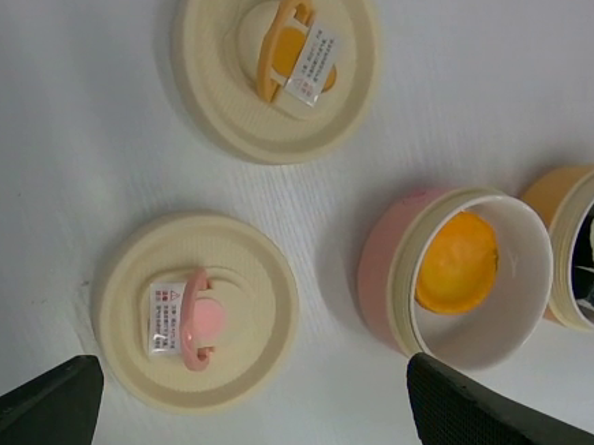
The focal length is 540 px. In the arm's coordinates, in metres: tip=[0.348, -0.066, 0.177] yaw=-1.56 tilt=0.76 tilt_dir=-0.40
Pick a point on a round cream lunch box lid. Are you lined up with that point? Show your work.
Round cream lunch box lid: at (246, 268)
Where the gripper would land if it went straight down: (156, 288)
Error right in the picture ≈ 0.054 m
Error up in the picture ≈ 0.007 m
Picture right, in the arm's axes = (cos(yaw), sin(yaw)) = (cos(-1.56), sin(-1.56)) = (0.011, -1.000)
Picture up, in the arm's axes = (-sin(yaw), cos(yaw)) = (1.000, 0.011)
Move = error right · picture right + error up · picture up = 0.054 · (0.011, -1.000) + 0.007 · (1.000, 0.011) = (0.008, -0.054) m
Goal = tip + move = (0.348, -0.066) + (0.008, -0.054) = (0.356, -0.120) m
Length of the move = √(0.008² + (-0.054)²) = 0.055 m
Lined up (within 0.02 m)? 0.055 ≥ 0.02, so no
